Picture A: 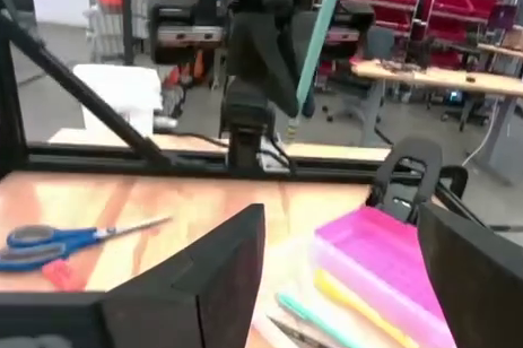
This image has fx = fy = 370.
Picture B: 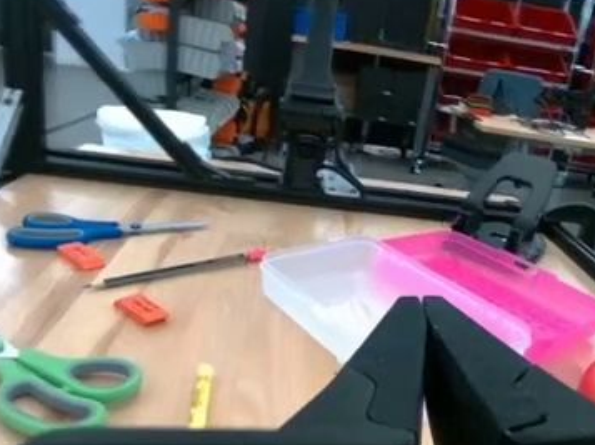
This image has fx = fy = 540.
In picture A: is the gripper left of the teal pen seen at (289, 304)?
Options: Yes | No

No

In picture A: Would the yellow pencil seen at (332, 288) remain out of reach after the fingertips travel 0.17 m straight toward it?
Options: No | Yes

Yes

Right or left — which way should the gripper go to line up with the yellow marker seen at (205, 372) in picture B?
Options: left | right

left

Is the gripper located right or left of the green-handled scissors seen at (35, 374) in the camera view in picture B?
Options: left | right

right

